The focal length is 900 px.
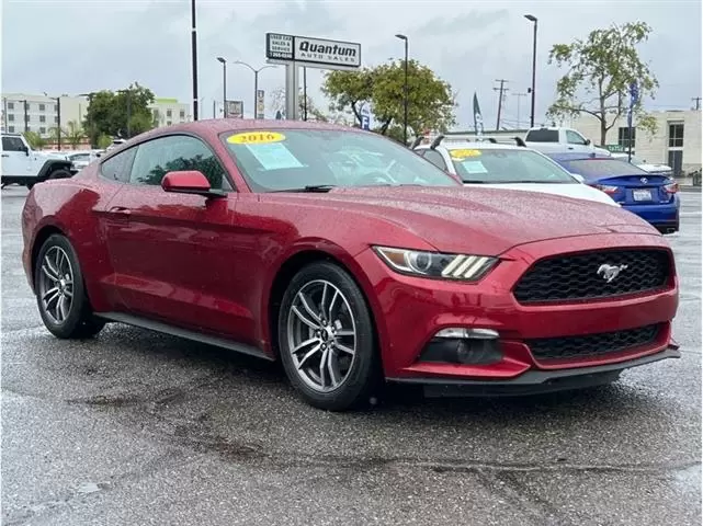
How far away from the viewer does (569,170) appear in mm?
13094

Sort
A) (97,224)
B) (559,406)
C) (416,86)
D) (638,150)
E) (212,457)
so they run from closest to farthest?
(212,457), (559,406), (97,224), (416,86), (638,150)

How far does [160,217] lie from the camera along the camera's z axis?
5234 millimetres

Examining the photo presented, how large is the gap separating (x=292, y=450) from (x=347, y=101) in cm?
5649

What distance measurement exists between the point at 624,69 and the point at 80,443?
145 ft

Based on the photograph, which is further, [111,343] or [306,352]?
[111,343]

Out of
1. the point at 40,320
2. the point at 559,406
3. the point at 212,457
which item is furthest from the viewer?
the point at 40,320

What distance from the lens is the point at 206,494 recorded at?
334cm

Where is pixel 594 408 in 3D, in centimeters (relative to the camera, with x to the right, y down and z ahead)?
(119, 71, 440)

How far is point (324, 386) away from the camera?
4.34 metres

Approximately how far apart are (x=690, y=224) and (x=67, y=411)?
1564 cm

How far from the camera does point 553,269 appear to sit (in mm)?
3896

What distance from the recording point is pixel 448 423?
417 centimetres

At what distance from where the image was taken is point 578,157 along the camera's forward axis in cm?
1405

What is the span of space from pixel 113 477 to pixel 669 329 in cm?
269

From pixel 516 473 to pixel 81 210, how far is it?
3.59 metres

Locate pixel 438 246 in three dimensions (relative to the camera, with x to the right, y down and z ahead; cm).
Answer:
(38, -7, 389)

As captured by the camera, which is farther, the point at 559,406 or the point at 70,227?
the point at 70,227

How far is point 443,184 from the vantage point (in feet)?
17.7

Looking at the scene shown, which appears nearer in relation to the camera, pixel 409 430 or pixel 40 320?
pixel 409 430

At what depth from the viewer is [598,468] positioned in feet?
11.8

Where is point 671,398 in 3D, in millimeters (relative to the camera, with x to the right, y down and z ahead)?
(1643, 695, 4602)

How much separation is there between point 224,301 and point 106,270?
1240 mm
